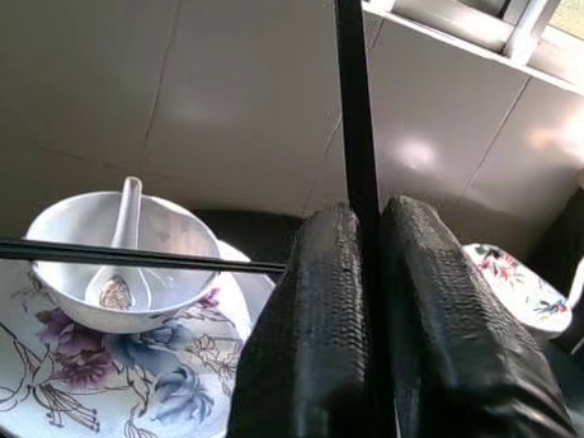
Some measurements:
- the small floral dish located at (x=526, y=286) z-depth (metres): 0.582
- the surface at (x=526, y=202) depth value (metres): 0.677
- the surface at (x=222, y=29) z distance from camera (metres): 0.484
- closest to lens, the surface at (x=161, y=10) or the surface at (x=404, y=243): surface at (x=404, y=243)
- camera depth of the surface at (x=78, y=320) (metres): 0.352
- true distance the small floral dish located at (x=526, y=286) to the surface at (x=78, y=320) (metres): 0.470
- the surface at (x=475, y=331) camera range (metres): 0.061
